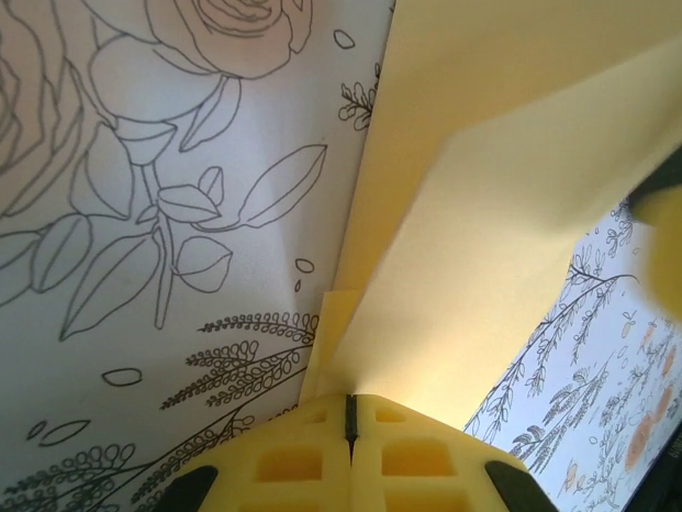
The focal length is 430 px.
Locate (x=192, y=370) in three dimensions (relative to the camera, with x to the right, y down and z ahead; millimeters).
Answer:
(-25, 19, 71)

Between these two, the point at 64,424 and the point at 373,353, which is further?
the point at 373,353

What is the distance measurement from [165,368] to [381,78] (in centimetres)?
6.4

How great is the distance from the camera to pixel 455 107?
86 mm

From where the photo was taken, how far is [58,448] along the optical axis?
0.199 ft

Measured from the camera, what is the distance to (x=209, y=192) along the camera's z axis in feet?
0.216

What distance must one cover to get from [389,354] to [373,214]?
3.3cm

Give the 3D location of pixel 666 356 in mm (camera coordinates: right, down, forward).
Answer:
(205, 63, 265)

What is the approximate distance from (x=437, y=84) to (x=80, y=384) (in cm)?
8.0

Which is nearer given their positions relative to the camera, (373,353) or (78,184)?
(78,184)

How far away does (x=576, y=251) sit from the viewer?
150 mm

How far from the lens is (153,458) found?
70mm

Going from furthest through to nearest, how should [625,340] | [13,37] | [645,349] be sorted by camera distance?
[645,349], [625,340], [13,37]

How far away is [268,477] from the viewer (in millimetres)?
71

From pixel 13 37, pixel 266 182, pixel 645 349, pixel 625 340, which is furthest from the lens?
pixel 645 349

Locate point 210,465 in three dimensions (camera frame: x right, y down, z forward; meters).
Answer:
(-0.020, 0.032, 0.064)

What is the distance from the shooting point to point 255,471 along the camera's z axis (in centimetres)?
6.5

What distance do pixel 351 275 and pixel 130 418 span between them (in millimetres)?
45

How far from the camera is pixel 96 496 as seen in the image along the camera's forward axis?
0.214ft

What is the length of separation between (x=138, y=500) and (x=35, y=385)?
0.090 ft

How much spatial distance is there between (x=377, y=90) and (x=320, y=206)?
2.5cm

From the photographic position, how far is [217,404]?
0.246 feet
